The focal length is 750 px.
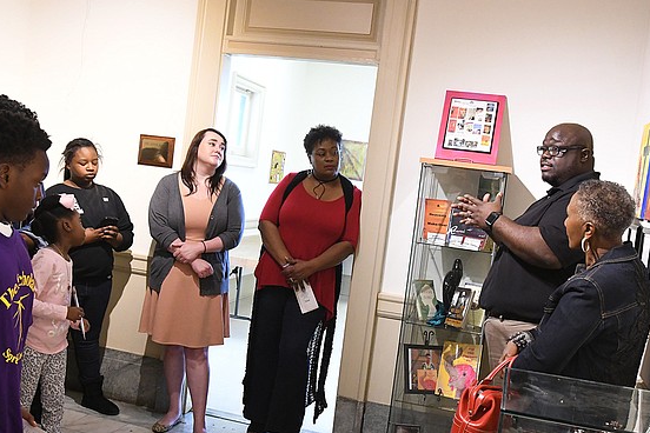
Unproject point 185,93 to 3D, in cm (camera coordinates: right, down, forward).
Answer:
(-85, -75, 458)

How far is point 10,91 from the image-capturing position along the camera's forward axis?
4.77m

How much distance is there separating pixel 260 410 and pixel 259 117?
4470 mm

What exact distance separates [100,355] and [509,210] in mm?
2667

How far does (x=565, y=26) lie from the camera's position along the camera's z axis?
3972 millimetres

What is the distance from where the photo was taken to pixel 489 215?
10.9 feet

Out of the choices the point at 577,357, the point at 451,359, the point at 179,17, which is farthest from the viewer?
the point at 179,17

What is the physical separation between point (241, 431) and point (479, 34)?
2.62 metres

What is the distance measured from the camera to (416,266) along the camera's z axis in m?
3.92

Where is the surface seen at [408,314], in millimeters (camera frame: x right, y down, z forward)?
(433, 514, 3923)

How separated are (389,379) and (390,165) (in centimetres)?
120

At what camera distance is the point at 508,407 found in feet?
6.18

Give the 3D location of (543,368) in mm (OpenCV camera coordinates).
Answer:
(681, 476, 2343)

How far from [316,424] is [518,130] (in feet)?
7.18

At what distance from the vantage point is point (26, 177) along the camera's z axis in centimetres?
188

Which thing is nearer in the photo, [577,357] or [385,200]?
[577,357]

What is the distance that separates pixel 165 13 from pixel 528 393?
11.4 feet

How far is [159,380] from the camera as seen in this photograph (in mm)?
4599

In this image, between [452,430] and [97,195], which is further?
[97,195]

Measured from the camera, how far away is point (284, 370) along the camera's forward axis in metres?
4.09

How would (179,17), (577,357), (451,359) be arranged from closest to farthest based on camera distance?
(577,357), (451,359), (179,17)

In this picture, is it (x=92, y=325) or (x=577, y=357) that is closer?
(x=577, y=357)

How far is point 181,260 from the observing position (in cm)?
408
